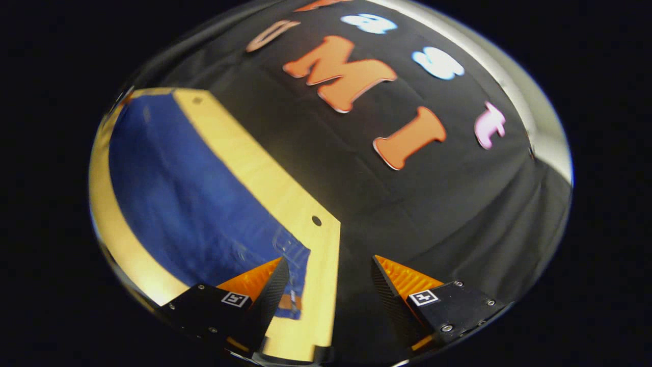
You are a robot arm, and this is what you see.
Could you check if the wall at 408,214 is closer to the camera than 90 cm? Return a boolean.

True

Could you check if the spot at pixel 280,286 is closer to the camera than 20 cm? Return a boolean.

True

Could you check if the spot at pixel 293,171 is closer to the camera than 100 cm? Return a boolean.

True

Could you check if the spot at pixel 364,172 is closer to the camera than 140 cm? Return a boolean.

True

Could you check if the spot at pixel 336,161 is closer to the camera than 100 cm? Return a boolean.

True

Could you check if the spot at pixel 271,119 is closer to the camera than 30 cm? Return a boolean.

False

